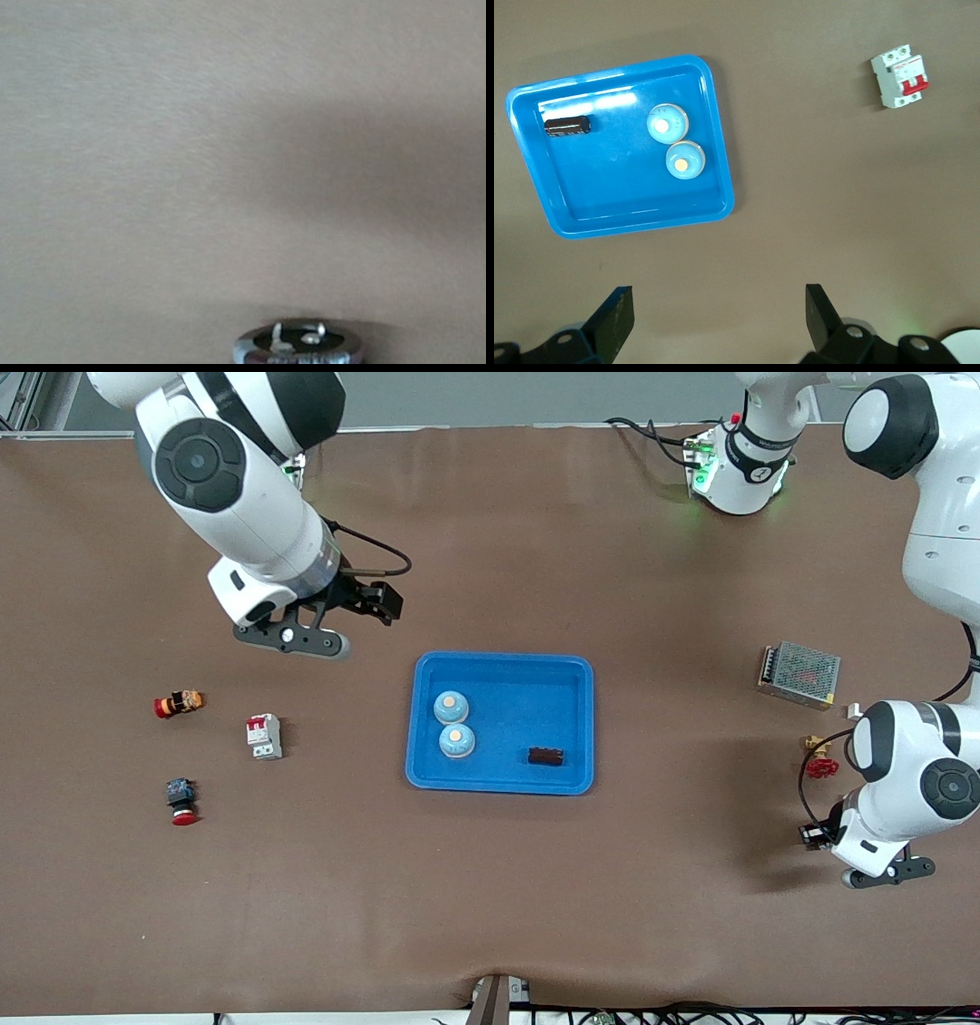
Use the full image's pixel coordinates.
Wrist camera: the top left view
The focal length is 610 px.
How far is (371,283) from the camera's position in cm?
15.2

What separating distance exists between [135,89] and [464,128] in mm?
84

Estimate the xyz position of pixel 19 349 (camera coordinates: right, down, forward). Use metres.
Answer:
(-0.060, 0.046, 0.175)

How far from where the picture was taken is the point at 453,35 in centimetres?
14.3

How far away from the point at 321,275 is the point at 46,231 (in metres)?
0.07

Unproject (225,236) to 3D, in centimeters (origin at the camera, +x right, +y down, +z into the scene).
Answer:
(-0.4, 1.4, 15.9)

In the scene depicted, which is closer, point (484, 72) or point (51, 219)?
point (484, 72)

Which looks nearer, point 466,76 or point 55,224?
point 466,76

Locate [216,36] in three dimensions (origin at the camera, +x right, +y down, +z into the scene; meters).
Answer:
(-0.006, -0.037, 0.156)

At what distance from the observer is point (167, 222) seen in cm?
16.3

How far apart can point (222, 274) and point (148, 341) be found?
0.03 metres

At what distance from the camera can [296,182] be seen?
0.15 metres

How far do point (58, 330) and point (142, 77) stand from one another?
72mm

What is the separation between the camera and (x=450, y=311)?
0.15m

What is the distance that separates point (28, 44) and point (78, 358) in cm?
8.4

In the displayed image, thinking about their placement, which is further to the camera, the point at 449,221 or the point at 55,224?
the point at 55,224

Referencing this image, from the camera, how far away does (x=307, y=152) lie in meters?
0.15

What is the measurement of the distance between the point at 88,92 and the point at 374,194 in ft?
0.26

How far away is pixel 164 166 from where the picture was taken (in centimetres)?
16.2

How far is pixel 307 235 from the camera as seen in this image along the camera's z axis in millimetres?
155

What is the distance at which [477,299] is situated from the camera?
0.479ft
